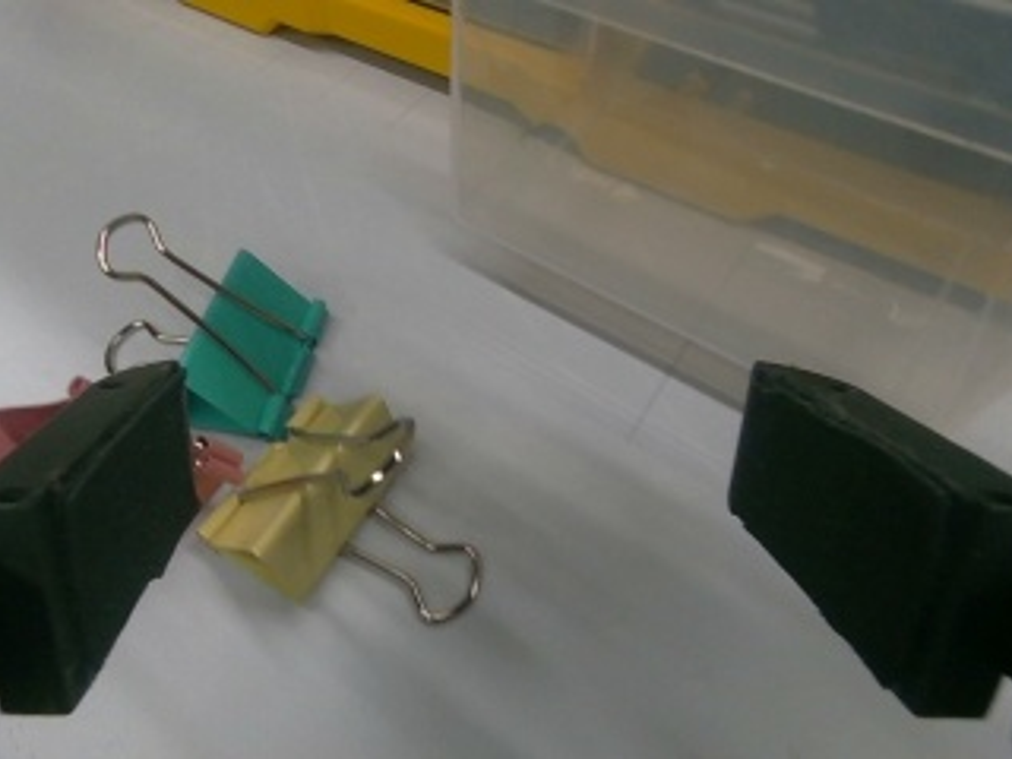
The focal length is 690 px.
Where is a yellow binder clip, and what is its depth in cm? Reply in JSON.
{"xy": [283, 523], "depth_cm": 13.0}
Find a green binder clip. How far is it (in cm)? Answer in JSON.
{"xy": [248, 355], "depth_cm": 16.2}
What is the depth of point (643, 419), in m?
0.166
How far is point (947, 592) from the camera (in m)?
0.066
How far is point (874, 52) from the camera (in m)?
0.159
